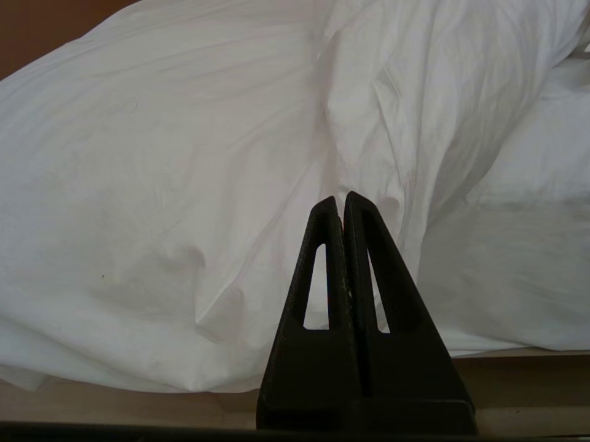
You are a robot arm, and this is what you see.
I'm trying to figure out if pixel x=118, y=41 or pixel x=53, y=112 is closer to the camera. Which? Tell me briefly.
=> It's pixel x=53, y=112.
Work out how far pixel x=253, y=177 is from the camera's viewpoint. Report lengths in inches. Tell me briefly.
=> Maybe 13.4 in.
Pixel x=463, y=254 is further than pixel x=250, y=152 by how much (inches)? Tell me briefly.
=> It's 2.5 in farther away.
